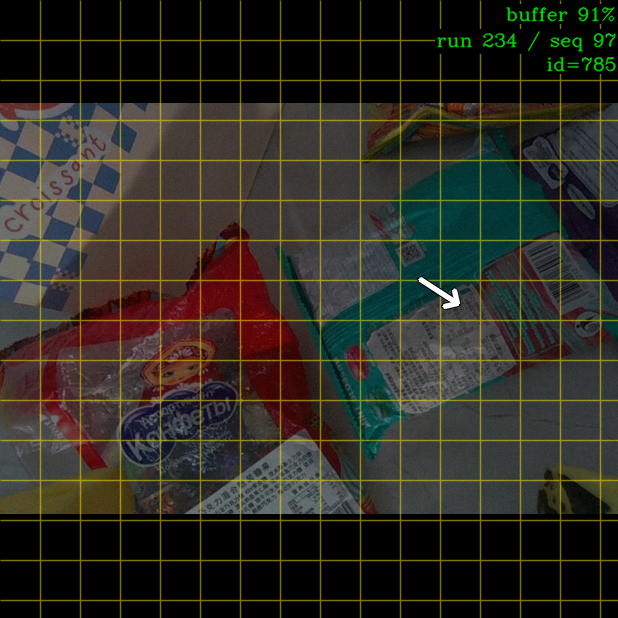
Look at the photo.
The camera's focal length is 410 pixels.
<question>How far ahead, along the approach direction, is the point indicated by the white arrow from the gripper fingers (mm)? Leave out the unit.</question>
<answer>115</answer>
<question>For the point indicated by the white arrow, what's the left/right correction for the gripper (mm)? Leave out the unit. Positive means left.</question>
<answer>-60</answer>
